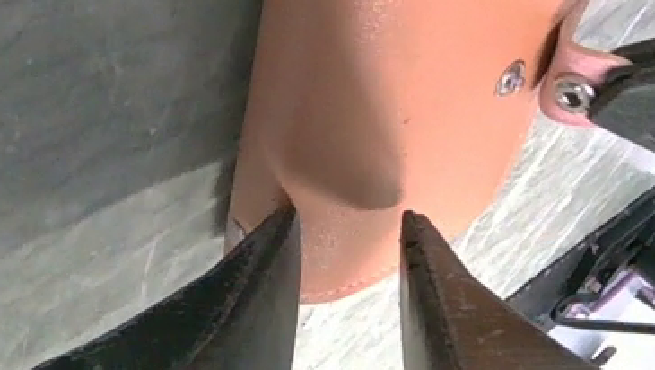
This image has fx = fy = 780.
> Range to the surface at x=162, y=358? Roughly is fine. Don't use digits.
eighty-two millimetres
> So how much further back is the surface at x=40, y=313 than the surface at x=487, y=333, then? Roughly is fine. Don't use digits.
sixty-five millimetres
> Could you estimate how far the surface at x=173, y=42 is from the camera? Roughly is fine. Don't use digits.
one hundred twenty-six millimetres
